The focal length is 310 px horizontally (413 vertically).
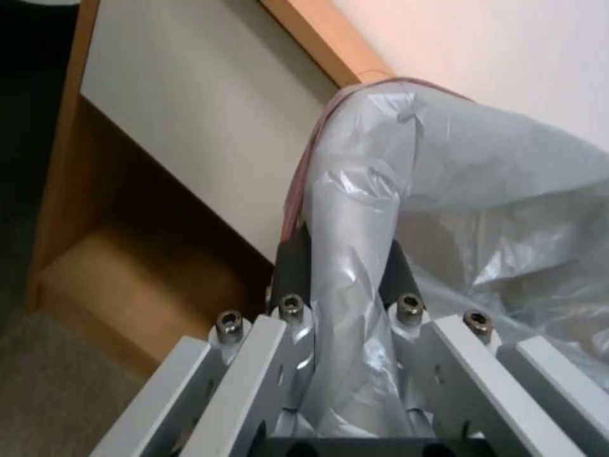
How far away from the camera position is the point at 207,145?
0.28 metres

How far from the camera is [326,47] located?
0.21 meters

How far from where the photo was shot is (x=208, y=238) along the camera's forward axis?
58.3 cm

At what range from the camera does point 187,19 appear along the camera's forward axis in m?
0.24

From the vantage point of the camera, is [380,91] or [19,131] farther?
[19,131]

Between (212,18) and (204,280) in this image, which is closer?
(212,18)

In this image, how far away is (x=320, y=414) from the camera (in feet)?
0.31

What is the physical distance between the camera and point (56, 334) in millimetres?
407

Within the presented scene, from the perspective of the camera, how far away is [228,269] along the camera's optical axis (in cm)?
57.4

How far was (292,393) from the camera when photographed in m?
0.10

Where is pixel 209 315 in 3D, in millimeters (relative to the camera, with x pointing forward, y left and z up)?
(500, 154, -106)

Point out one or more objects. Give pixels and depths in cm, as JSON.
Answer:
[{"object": "bag", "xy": [475, 183], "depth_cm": 13.3}]

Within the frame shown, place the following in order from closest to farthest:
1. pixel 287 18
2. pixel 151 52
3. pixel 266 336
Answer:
pixel 266 336
pixel 287 18
pixel 151 52

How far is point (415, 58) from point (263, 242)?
0.39 meters

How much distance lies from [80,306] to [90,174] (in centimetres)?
12.9

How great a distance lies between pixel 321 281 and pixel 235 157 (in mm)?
194

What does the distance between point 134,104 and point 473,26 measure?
0.51 metres

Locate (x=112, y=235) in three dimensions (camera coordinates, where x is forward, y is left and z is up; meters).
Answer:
(0.462, 0.288, -0.009)
